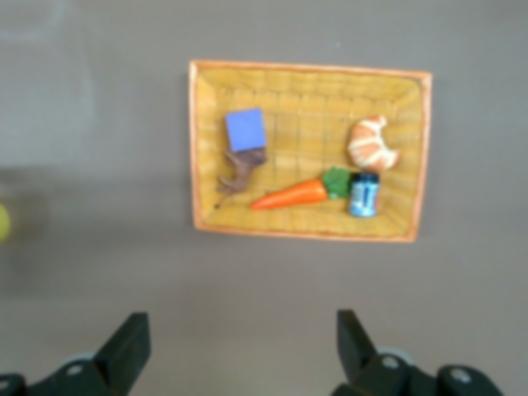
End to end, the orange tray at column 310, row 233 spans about 0.396 m.
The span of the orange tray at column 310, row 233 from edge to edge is 0.281 m.
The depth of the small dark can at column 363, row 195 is 0.562 m.
